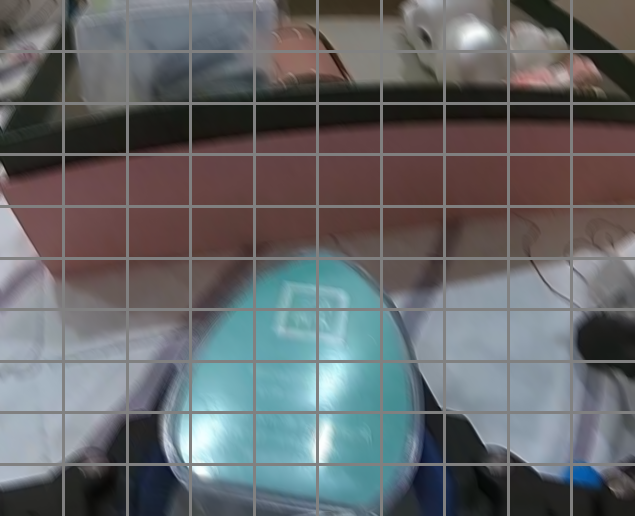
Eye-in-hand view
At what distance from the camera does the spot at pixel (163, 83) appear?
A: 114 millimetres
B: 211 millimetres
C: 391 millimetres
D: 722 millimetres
A
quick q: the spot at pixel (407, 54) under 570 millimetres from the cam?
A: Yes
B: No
A
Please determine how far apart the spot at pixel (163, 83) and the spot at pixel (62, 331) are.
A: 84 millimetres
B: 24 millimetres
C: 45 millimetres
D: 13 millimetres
A
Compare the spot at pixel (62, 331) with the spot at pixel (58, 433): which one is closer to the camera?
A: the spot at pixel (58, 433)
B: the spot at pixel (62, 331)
A
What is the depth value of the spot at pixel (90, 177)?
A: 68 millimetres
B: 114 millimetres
B
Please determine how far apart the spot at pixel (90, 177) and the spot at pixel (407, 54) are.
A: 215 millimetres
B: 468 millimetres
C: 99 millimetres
A
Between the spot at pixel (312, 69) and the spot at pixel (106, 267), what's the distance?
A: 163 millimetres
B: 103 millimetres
B
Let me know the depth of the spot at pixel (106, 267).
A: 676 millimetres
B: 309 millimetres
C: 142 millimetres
C
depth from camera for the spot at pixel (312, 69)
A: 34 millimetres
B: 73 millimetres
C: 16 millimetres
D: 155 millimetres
D
